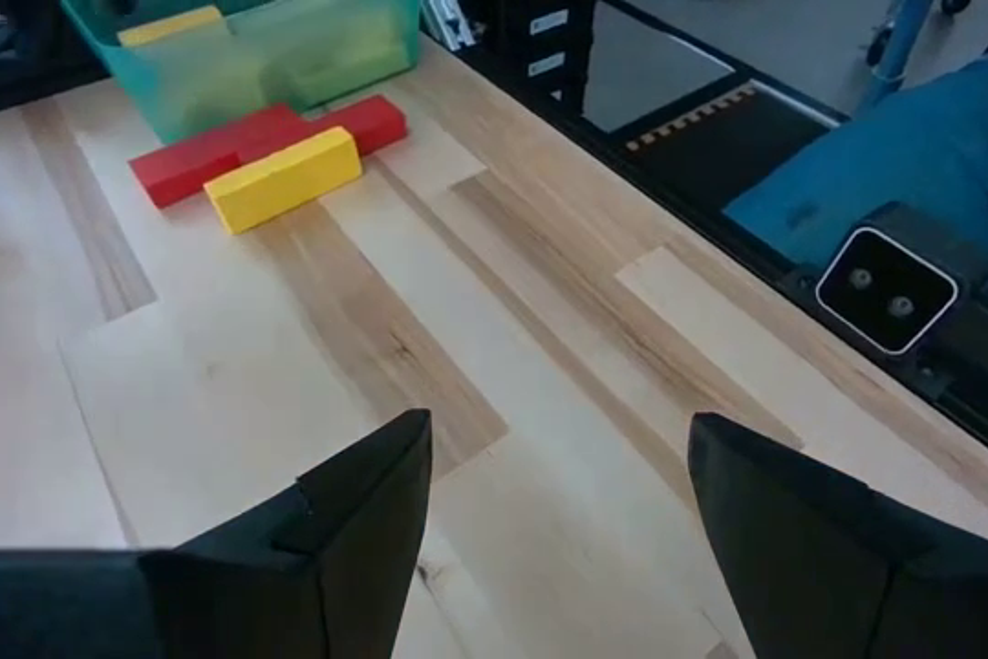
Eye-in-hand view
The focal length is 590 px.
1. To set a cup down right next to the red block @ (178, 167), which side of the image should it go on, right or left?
left
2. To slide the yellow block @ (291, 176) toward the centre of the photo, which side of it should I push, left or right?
left
